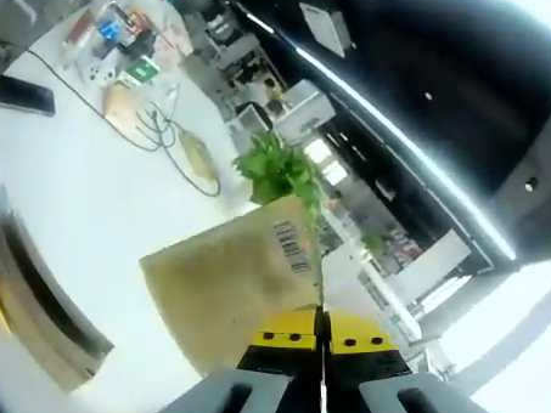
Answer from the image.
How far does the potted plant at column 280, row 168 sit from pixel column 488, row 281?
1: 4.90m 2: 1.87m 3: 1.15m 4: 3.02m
1
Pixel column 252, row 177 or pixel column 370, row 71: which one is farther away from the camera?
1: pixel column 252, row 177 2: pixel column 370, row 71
2
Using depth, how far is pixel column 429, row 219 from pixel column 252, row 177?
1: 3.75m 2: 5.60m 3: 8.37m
2
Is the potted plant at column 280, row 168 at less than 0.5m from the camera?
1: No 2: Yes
1
